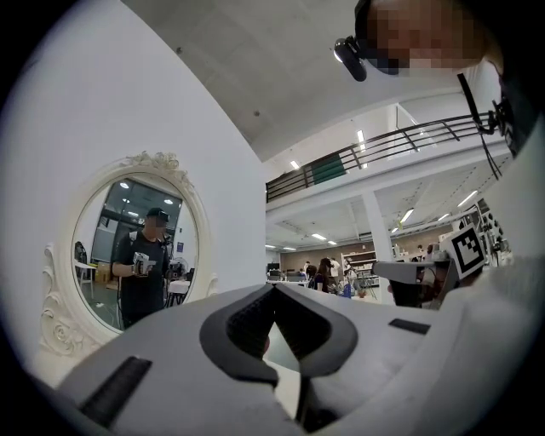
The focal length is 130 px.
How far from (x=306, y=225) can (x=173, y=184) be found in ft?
14.926

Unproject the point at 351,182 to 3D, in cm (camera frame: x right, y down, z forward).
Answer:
(153.7, -71.2, 225.7)

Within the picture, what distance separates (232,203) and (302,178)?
117.88 inches

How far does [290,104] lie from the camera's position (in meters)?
3.338

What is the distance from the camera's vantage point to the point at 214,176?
2.012 feet

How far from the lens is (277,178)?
3947 millimetres

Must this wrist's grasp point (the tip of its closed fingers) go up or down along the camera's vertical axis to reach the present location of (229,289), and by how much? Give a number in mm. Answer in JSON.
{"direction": "down", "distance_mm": 288}

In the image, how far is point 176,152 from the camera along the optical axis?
1.468ft

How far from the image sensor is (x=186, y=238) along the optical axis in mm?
461

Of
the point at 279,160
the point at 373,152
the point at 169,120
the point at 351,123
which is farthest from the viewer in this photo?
the point at 279,160

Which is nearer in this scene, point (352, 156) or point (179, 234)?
point (179, 234)

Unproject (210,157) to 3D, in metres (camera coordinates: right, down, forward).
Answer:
(-0.339, -0.329, 0.615)

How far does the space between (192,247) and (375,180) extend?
2.827 metres

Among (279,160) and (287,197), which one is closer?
(287,197)

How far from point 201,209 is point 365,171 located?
2.768 metres

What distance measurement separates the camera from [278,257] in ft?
20.470

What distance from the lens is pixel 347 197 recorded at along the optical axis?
7.530 feet

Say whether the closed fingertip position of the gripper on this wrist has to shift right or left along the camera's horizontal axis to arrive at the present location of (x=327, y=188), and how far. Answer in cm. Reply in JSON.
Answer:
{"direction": "right", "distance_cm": 112.4}

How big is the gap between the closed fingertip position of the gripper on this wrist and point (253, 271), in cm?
67.2

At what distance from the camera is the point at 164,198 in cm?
41.2

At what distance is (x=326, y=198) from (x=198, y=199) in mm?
2542

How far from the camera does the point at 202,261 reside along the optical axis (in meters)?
0.471

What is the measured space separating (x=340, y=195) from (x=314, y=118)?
9.453 feet

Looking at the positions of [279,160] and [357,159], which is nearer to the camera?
[357,159]

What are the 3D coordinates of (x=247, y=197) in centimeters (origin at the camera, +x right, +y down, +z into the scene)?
(-17.1, -14.1, 82.3)

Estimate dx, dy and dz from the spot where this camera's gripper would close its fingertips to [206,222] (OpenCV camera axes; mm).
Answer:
(-295, -36, 403)

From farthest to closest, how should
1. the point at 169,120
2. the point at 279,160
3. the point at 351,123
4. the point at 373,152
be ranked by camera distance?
1. the point at 279,160
2. the point at 351,123
3. the point at 373,152
4. the point at 169,120
